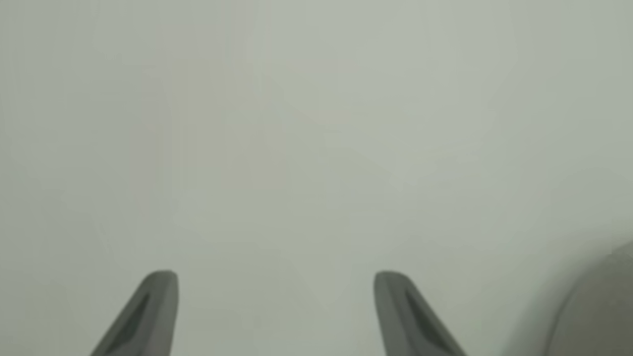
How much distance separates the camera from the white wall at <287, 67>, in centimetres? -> approx. 52.6 cm
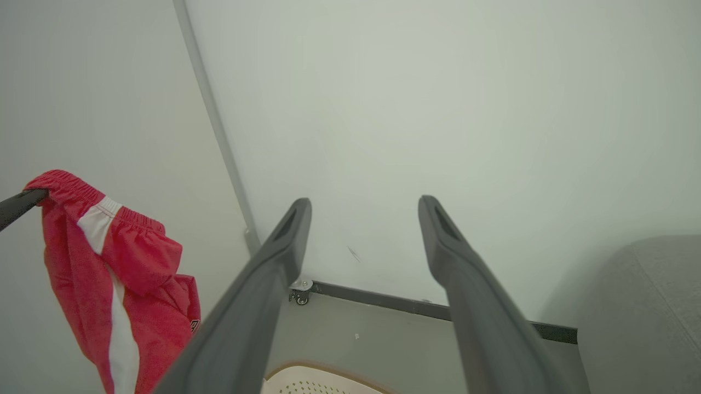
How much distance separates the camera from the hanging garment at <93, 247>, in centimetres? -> approx. 24.4 cm
